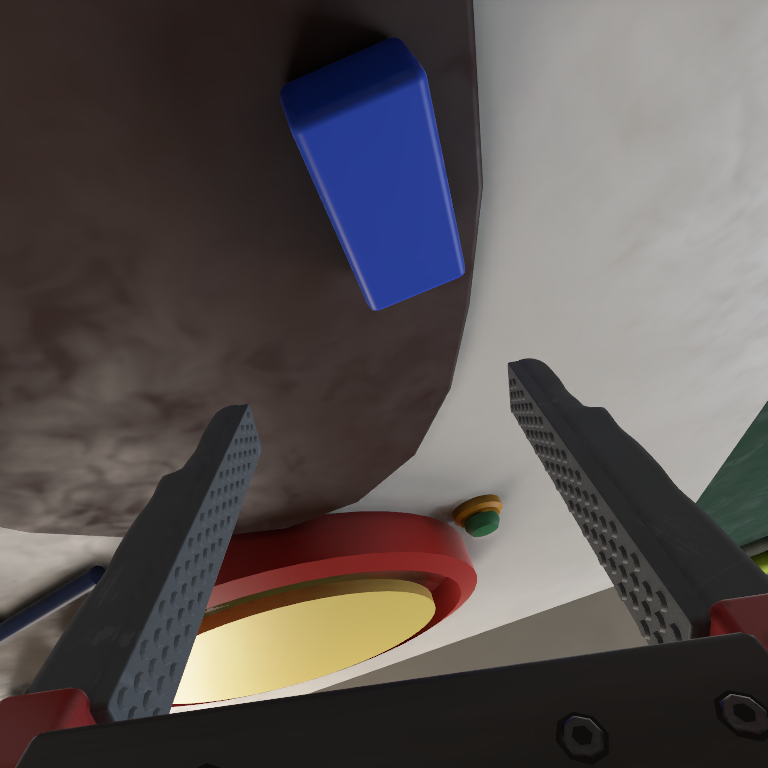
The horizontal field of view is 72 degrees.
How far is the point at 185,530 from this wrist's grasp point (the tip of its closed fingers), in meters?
0.075

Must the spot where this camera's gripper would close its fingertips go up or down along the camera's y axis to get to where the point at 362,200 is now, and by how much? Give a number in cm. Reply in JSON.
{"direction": "up", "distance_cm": 7.1}

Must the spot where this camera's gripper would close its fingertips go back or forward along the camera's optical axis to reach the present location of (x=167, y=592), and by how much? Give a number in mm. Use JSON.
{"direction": "back", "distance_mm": 72}

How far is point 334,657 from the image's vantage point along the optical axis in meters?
0.654

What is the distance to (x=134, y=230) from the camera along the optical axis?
8.02 inches

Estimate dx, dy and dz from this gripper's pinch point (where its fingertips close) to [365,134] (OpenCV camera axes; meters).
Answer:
(-0.005, -0.086, 0.000)

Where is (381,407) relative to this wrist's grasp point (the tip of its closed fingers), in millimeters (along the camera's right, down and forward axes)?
(-1, 8, 171)

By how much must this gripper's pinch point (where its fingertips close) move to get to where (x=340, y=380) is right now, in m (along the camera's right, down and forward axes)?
(-0.024, -0.009, 0.139)

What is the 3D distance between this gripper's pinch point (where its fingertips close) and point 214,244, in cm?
10.6

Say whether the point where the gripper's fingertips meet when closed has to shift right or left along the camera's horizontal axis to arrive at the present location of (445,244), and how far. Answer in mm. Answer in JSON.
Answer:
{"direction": "right", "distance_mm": 25}

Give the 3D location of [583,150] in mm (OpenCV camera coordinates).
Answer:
(93, -108, 246)

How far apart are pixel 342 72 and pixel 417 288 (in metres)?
0.086

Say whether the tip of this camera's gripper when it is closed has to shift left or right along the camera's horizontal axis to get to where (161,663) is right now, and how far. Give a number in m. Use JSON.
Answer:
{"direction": "left", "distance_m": 0.037}

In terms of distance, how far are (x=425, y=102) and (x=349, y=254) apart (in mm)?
60

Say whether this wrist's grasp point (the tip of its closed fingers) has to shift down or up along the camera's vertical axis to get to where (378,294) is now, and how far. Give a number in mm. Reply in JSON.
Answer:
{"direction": "up", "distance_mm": 45}

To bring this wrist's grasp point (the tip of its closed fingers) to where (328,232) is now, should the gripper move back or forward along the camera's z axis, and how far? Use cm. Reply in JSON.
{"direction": "forward", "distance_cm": 6.0}

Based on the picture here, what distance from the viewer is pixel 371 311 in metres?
0.271

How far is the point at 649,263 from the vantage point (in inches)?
12.66

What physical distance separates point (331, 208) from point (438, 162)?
0.132 ft

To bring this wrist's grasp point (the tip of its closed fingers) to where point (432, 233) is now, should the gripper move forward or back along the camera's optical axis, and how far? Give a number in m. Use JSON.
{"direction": "forward", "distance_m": 0.037}
